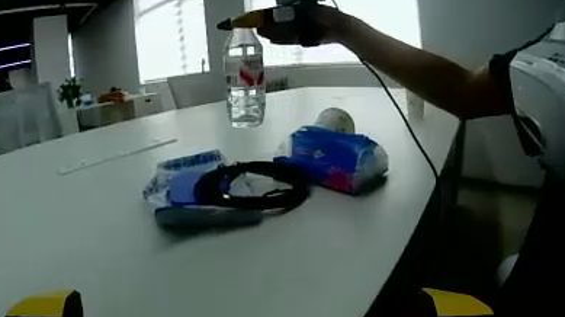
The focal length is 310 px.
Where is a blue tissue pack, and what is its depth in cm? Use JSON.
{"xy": [336, 159], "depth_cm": 36.6}
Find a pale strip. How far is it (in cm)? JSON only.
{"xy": [109, 157], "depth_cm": 60.8}
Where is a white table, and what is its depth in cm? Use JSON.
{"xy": [87, 263], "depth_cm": 23.2}
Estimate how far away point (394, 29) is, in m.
2.168
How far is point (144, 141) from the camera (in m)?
0.740
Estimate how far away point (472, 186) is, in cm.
208.5
